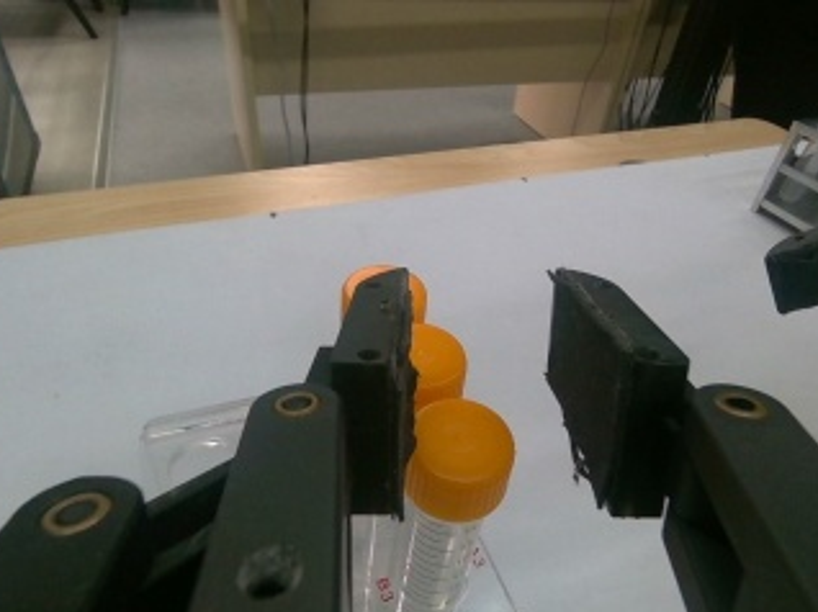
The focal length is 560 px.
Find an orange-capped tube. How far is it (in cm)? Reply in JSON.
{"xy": [438, 353], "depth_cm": 11.9}
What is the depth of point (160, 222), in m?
0.399
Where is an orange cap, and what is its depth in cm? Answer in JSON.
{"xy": [464, 456], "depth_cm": 10.0}
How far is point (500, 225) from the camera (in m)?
0.394
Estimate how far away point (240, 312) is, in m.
0.303
